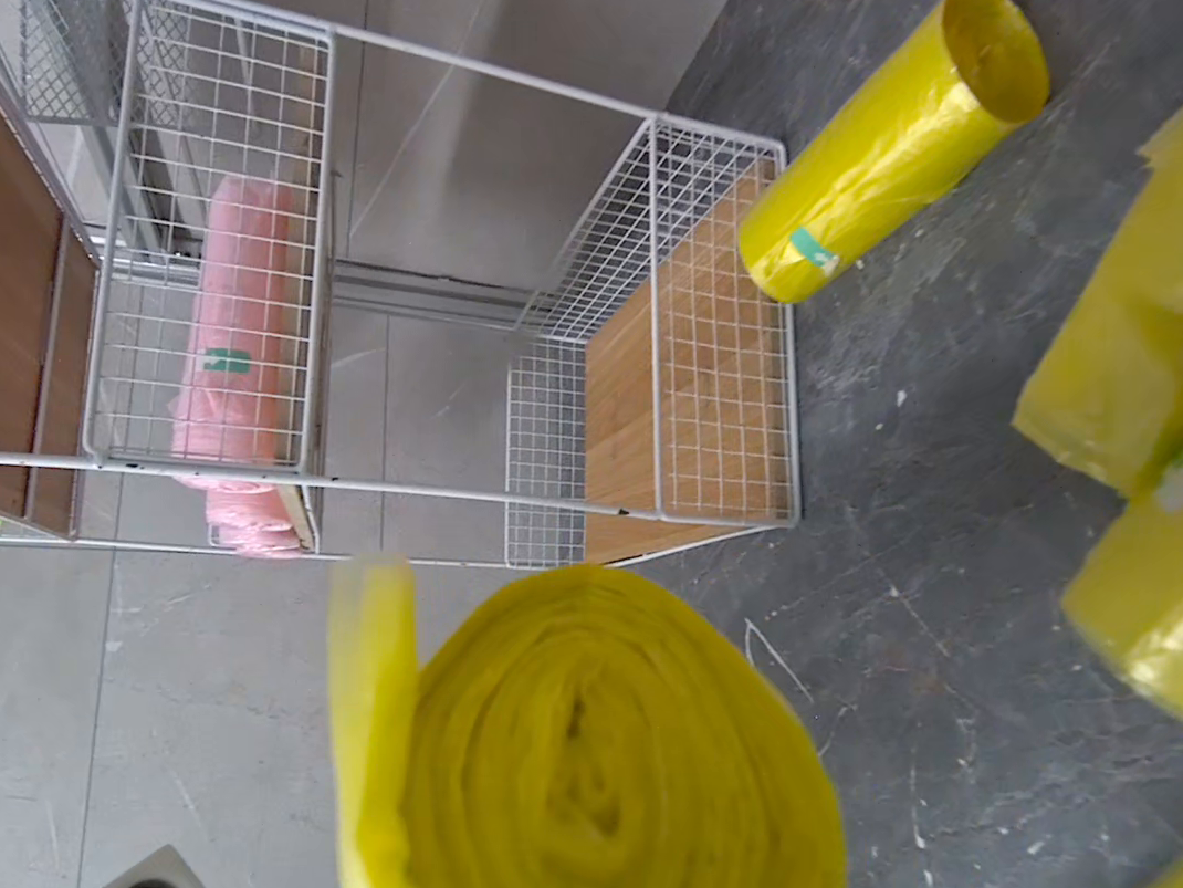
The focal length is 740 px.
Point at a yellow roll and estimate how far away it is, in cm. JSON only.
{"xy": [958, 90], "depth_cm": 24.7}
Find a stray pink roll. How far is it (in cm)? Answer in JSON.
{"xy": [250, 528], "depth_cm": 46.3}
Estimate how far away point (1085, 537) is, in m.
0.24
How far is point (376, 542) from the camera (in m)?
0.79
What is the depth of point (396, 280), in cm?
84.2
